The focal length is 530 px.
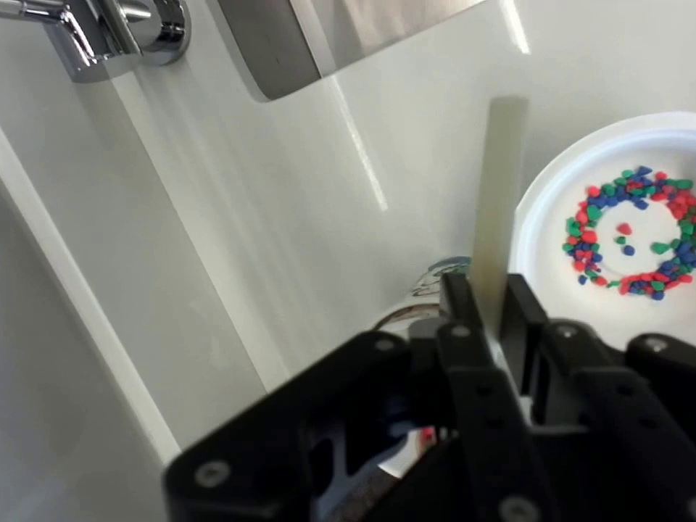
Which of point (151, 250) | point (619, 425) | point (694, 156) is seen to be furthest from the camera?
point (151, 250)

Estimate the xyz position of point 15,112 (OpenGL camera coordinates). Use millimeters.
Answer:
(-183, 82, -307)

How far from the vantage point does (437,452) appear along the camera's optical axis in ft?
0.297

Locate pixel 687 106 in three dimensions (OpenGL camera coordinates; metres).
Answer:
(0.192, 0.087, -0.288)

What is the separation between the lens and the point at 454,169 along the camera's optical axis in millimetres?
338

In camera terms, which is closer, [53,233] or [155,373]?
[53,233]

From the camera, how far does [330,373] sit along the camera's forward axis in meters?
0.110

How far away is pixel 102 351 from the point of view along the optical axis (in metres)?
0.332

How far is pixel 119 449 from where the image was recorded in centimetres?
32.8

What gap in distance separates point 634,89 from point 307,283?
0.808 feet

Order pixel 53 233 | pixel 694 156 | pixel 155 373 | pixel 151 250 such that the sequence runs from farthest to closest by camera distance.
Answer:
pixel 151 250 > pixel 155 373 > pixel 53 233 > pixel 694 156

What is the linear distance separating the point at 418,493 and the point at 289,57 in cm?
31.8

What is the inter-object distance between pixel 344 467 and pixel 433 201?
26.2cm

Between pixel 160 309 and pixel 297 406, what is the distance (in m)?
0.288

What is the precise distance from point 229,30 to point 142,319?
195 mm

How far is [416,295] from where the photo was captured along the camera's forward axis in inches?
10.70

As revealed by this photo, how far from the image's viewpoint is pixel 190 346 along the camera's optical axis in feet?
1.248

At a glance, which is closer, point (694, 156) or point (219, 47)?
point (694, 156)

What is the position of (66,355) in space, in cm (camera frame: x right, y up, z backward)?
(-15.9, -5.4, -31.4)

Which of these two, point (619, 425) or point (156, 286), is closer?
point (619, 425)

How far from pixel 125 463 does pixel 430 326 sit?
0.871 feet

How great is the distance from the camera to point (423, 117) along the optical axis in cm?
33.3

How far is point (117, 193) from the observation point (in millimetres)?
358
